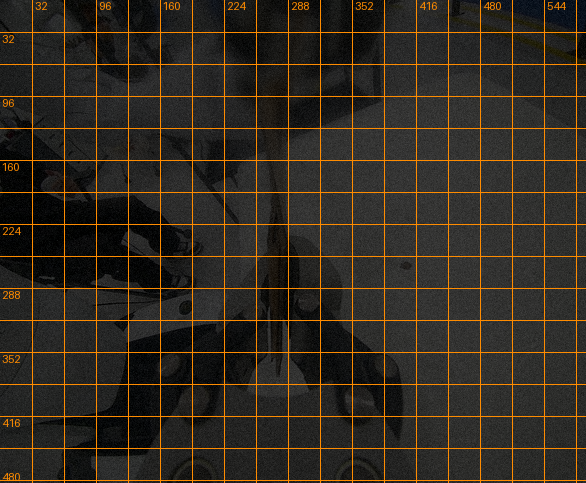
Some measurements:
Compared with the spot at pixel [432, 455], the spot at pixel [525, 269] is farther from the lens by 6 centimetres.
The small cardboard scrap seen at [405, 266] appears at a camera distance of 29 centimetres.
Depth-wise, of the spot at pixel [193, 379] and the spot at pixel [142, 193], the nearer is the spot at pixel [193, 379].
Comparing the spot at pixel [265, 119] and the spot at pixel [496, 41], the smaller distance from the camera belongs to the spot at pixel [265, 119].
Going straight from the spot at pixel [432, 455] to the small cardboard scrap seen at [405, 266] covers 20 centimetres.
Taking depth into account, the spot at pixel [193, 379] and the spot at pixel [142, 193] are 200 centimetres apart.
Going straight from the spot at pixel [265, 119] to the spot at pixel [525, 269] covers 35 centimetres.
